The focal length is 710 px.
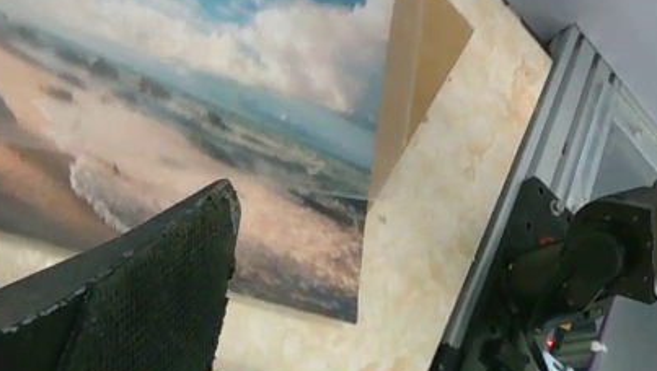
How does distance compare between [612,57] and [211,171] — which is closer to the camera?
[211,171]

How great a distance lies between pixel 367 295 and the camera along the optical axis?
47.8 cm

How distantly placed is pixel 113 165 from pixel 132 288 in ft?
1.009

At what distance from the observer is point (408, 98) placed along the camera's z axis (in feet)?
1.776

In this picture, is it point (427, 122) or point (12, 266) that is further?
point (427, 122)

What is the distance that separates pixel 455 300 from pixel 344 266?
109 millimetres

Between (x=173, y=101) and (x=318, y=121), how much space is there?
102 mm

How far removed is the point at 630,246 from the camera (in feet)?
1.448

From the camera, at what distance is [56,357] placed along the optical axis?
0.285ft

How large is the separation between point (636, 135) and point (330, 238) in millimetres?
433

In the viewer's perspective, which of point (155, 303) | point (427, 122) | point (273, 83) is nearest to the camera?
point (155, 303)

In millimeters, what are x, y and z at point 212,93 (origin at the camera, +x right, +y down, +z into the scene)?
(-69, -57, 445)

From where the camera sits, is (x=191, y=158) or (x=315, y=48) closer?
(x=191, y=158)

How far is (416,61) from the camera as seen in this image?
21.92 inches

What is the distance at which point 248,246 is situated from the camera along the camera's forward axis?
16.98 inches

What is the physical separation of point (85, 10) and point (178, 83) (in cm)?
6.4

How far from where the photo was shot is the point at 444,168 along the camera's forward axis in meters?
0.549

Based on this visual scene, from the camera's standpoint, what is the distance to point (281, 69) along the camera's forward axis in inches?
18.86

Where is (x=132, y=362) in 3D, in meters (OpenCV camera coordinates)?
(-0.026, 0.024, 0.106)

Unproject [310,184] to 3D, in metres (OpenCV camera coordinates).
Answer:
(-0.010, -0.002, 0.468)

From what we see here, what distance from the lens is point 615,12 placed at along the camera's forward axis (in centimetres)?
68.0

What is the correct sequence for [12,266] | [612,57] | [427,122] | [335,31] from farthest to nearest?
[612,57] → [427,122] → [335,31] → [12,266]

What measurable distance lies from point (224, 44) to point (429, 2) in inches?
8.17
